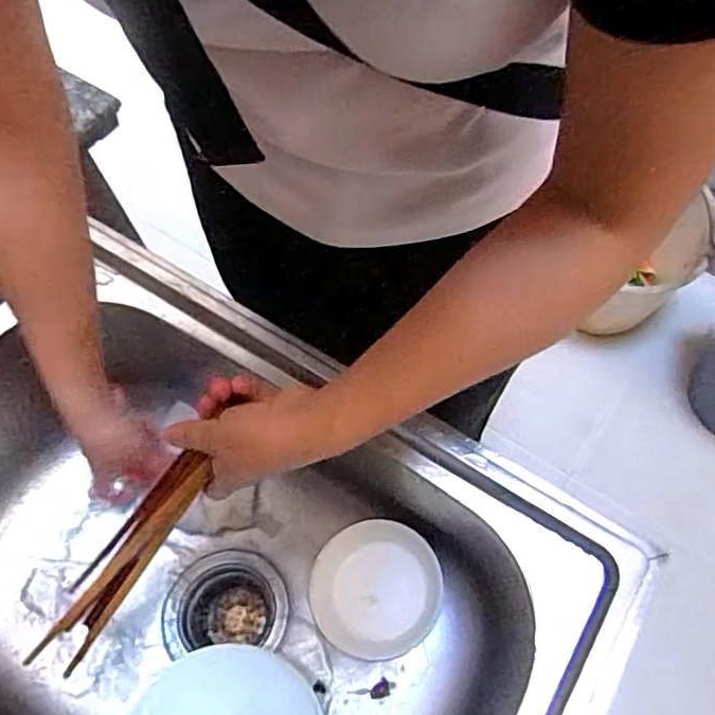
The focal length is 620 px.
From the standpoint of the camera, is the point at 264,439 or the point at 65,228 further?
the point at 65,228

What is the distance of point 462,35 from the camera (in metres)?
0.24

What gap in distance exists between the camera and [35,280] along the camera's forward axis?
1.330 ft

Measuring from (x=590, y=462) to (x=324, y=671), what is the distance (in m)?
0.85

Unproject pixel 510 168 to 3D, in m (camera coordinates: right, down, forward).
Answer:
(0.095, -0.113, 0.374)

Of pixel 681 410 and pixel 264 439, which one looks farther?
pixel 681 410

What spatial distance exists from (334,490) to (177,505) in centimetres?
18.1

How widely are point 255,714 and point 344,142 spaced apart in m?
0.42

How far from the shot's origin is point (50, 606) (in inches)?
22.11

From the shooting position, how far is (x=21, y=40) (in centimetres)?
32.6

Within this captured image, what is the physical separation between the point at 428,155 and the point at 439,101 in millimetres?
31

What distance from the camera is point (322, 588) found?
0.54 meters

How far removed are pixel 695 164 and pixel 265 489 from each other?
461mm

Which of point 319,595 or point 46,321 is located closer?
point 46,321

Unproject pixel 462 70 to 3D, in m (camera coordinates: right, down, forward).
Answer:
(0.047, -0.122, 0.268)

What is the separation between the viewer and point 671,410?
46.89 inches

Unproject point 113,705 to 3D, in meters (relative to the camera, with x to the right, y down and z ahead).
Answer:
(-0.197, 0.290, 0.521)

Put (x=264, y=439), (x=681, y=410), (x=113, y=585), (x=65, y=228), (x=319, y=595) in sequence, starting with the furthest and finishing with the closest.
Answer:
(x=681, y=410)
(x=319, y=595)
(x=113, y=585)
(x=65, y=228)
(x=264, y=439)

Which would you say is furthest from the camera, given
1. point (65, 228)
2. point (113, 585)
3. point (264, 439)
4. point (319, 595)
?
point (319, 595)

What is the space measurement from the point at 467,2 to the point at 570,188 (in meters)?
0.10

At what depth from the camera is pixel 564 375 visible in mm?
1318

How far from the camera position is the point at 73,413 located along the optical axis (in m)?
0.48

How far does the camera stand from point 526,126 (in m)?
0.36
